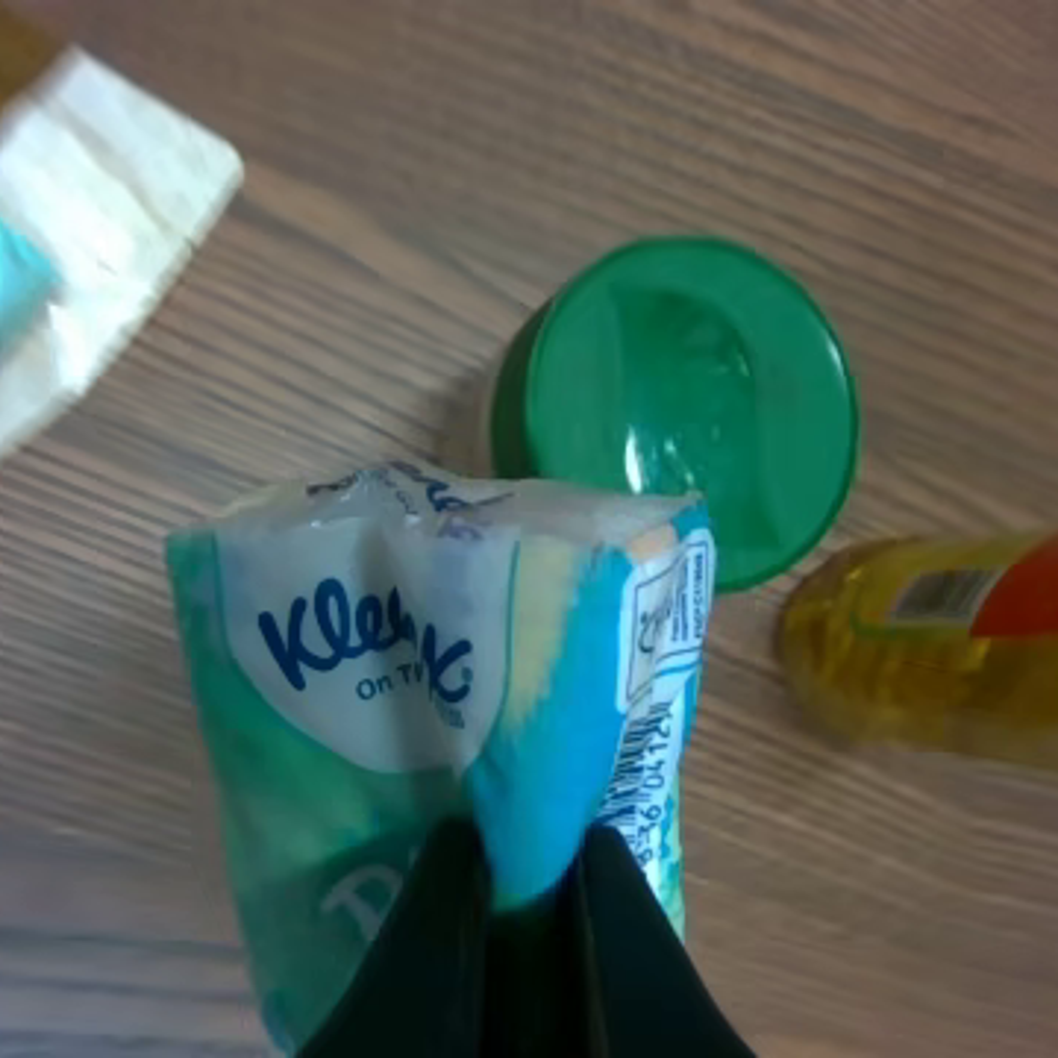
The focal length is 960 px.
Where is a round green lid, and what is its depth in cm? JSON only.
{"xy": [674, 392], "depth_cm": 16.9}
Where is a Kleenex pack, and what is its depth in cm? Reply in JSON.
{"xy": [445, 621], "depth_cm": 8.4}
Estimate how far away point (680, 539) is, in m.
0.09
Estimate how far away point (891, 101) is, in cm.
29.4
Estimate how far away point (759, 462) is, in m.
0.17
